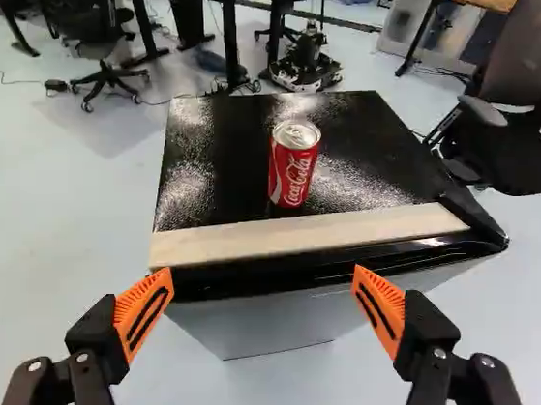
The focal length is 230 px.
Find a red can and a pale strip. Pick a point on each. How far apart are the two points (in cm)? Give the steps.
Red can: pixel (295, 140), depth: about 25.4 cm
Pale strip: pixel (255, 239), depth: about 29.3 cm
Gap in the image plane: about 12.0 cm
Depth gap = 29.3 - 25.4 = 3.9 cm
Straight-line distance = sqrt(gap in the image plane^2 + depth gap^2) = sqrt(12.0^2 + 3.9^2) = 12.6 cm
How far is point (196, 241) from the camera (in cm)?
28.8
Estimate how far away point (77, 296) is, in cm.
100.5
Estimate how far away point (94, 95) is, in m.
1.830
